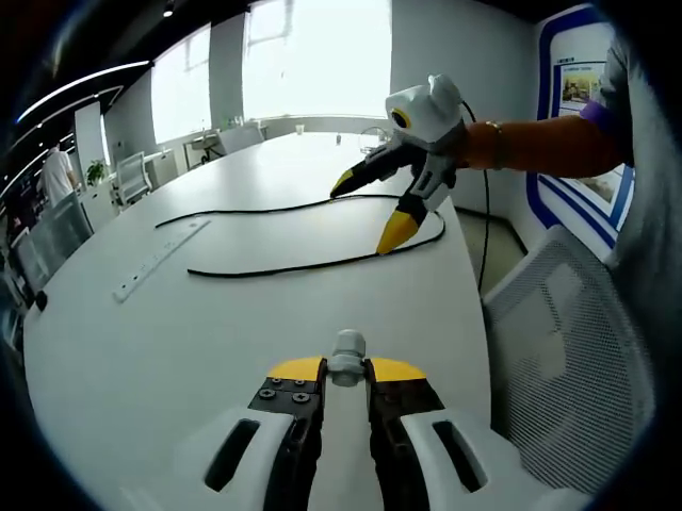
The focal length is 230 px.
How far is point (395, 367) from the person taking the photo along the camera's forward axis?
0.09m

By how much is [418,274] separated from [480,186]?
223.6cm

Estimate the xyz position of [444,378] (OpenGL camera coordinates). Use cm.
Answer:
(11.0, -13.3, -20.5)

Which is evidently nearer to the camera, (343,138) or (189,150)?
(343,138)

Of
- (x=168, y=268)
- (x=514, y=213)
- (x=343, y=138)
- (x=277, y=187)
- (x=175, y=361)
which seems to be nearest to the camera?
(x=175, y=361)

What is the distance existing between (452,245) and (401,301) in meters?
0.19

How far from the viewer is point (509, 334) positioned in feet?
0.73

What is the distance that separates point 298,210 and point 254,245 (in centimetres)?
15.5

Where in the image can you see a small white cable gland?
(346, 355)

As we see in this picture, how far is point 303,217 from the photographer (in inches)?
18.89

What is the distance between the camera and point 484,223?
2.11 m

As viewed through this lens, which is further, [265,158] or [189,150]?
[189,150]

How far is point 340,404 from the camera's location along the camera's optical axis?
0.617ft

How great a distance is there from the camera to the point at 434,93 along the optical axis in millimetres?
166

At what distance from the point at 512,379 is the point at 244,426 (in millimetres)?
282

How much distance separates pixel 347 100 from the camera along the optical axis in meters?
1.94

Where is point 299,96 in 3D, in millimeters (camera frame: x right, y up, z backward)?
(-506, 1817, -2038)

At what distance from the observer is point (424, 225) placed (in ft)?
1.53
